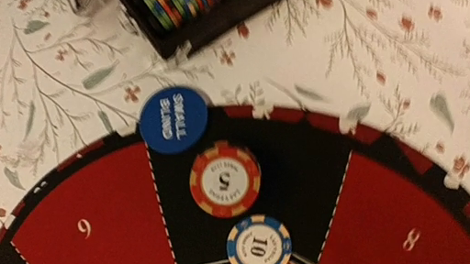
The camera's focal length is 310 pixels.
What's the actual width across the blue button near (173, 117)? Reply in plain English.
The width of the blue button near (173, 117) is 47 mm.
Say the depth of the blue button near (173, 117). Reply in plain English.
Seen from the camera, the blue button near (173, 117) lies at a depth of 208 mm.
